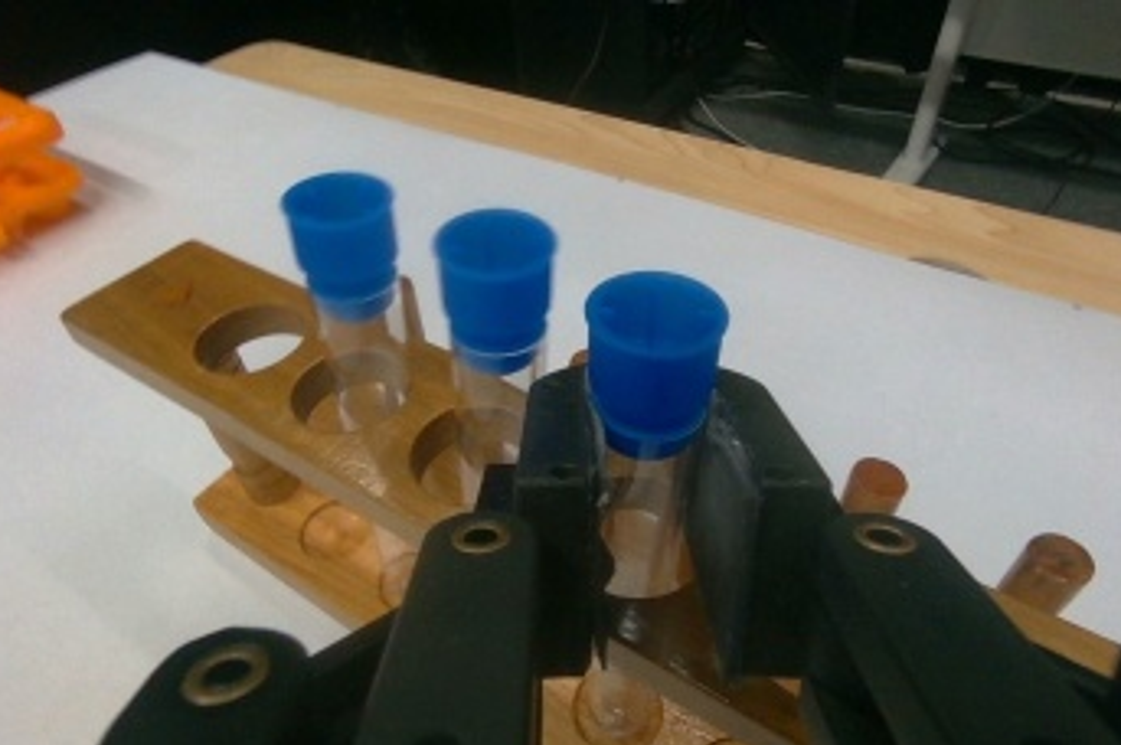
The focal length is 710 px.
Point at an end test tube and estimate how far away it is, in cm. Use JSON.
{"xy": [338, 204], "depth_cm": 10.5}
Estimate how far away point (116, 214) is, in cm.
35.4
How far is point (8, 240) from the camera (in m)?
0.326
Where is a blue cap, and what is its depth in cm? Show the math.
Position in the image: (655, 315)
Endpoints: (656, 272), (656, 455)
Size in the image = 455 - 272 = 183 px
Physical size ≈ 1.9 cm
Depth = focal length · physical size / size in the image = 710 · 1.9 / 183 = 7.4 cm
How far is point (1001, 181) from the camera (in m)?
1.518
